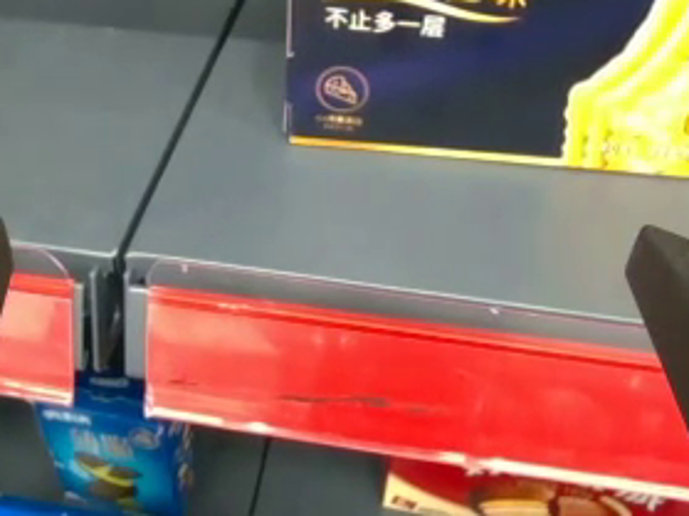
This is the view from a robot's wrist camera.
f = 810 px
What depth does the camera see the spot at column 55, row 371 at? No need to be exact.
0.24 m
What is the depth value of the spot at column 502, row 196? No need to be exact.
0.27 m
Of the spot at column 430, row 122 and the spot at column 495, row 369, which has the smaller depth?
the spot at column 495, row 369
